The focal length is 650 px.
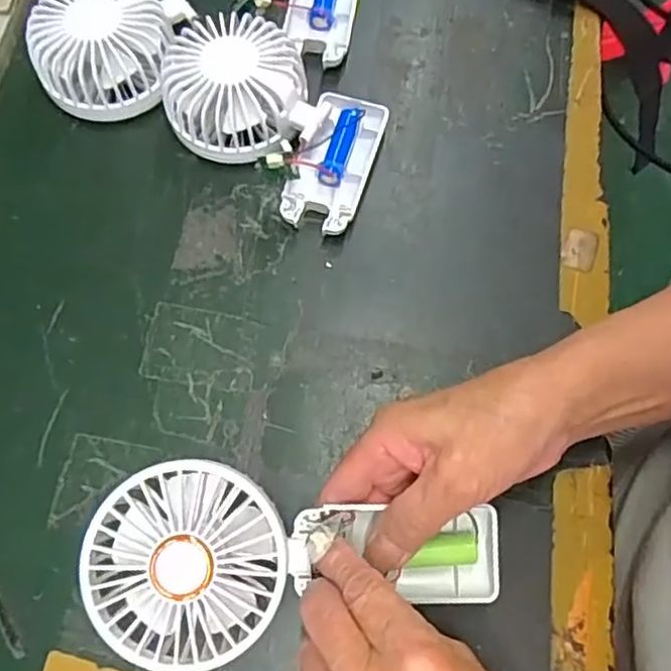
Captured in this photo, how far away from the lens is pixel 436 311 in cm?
37.6

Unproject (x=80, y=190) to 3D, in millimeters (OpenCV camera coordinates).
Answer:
(-158, -90, 400)

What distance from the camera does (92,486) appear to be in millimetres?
338

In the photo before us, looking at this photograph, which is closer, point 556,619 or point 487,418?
point 487,418

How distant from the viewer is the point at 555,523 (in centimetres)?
33.4

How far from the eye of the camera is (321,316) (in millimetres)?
373

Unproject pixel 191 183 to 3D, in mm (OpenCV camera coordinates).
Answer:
(-89, -94, 401)

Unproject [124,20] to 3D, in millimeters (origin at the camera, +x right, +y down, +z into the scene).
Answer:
(-126, -188, 387)

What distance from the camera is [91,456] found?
0.344m

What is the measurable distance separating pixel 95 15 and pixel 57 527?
0.293 metres

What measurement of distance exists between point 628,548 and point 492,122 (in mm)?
266

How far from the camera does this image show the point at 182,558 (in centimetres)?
27.9

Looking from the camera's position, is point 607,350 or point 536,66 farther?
point 536,66

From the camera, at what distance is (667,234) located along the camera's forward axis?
1111 mm

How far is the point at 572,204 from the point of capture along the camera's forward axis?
39.7 centimetres

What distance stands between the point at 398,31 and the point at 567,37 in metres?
0.115

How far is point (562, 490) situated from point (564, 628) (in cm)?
6.6

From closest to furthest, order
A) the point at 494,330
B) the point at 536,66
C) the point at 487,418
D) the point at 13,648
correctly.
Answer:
the point at 487,418 < the point at 13,648 < the point at 494,330 < the point at 536,66

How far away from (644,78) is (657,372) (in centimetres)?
30.0

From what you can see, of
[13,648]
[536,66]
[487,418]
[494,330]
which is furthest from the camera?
[536,66]

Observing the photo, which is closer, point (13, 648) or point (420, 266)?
point (13, 648)

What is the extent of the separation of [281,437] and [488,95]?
25.9cm

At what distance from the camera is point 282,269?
1.257 ft
